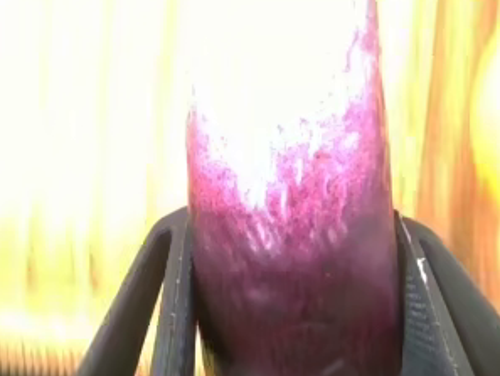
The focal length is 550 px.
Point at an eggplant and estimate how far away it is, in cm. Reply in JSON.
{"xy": [290, 184], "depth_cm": 9.6}
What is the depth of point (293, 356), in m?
0.108
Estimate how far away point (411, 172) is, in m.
0.229
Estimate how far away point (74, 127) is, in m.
0.241
